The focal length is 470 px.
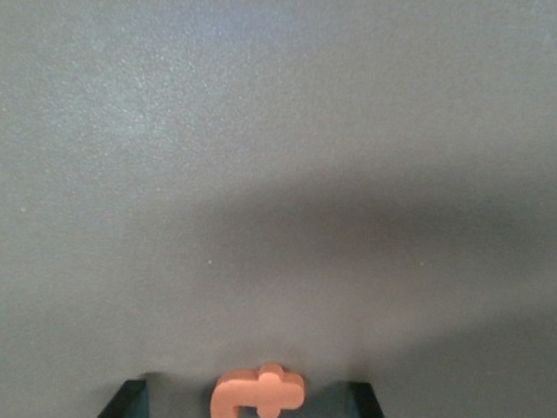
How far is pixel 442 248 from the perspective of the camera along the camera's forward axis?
14.6cm

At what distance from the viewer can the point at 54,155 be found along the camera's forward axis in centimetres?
15.0

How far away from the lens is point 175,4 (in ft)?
0.47

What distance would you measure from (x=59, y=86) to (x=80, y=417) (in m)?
0.11

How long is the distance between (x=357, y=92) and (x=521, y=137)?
5.2 centimetres

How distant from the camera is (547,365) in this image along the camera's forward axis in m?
0.15

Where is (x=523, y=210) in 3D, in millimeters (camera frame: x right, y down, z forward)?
(76, 0, 144)

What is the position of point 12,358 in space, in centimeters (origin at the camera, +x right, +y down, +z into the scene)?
(-9.2, 5.1, 15.7)

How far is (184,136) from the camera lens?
0.15 m

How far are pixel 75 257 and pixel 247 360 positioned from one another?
0.07 m

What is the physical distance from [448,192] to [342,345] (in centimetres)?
6.0

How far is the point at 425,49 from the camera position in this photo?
0.14 m

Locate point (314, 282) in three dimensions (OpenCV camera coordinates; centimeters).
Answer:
(1.2, 2.4, 15.0)

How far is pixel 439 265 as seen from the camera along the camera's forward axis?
0.15 meters

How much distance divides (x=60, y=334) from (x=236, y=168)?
8.2cm

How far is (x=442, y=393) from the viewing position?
151 mm

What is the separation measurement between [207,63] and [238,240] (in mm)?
55

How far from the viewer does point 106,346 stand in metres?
0.15
